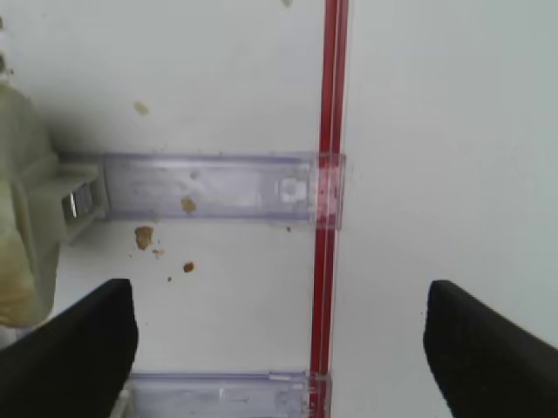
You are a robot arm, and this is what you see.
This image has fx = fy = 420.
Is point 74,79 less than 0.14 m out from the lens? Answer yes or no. No.
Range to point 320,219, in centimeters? Approximately 22.0 cm.
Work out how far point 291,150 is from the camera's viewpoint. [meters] Approximately 0.208 m.
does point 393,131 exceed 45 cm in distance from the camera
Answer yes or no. No.
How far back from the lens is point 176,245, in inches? Approximately 8.8 in.
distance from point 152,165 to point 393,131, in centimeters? Approximately 11.9 cm.
